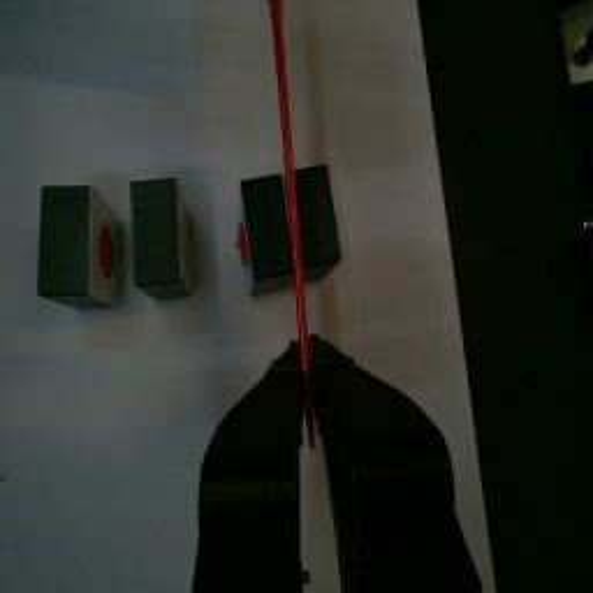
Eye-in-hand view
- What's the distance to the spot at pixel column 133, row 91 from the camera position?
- 0.200 meters
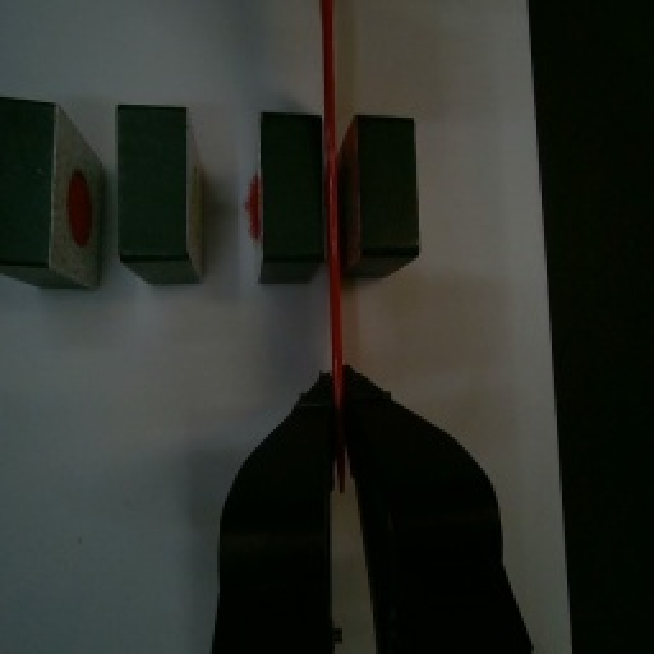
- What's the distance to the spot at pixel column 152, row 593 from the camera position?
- 0.141 meters
